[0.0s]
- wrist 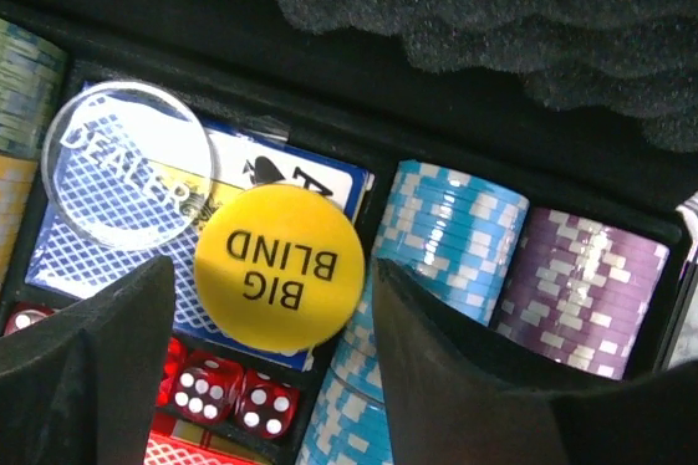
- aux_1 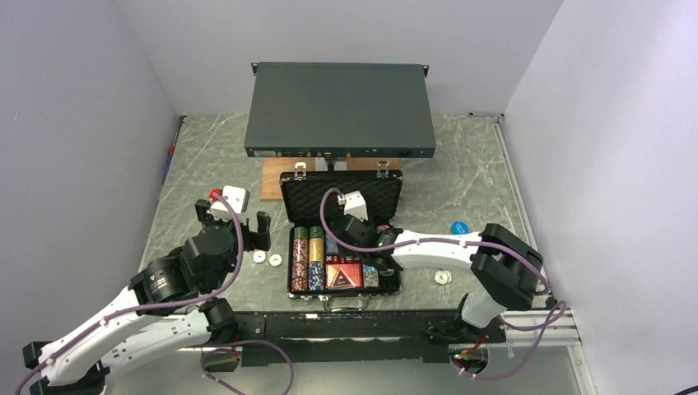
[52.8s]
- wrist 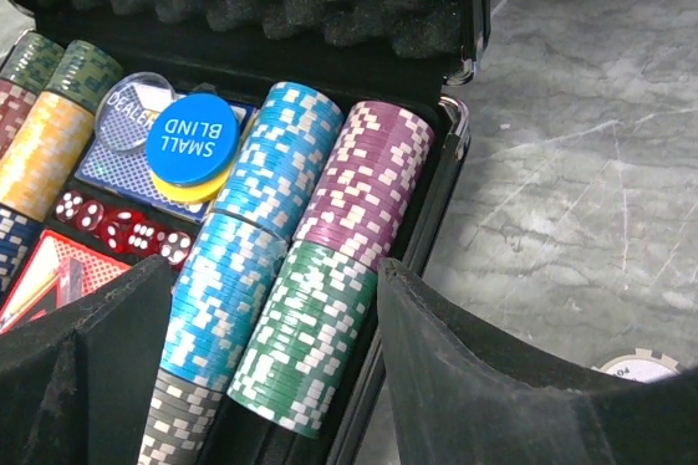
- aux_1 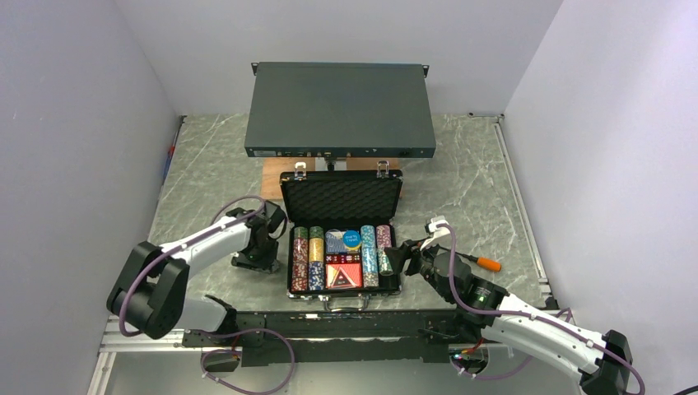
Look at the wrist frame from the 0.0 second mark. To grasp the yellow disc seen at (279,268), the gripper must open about 4.9 cm.
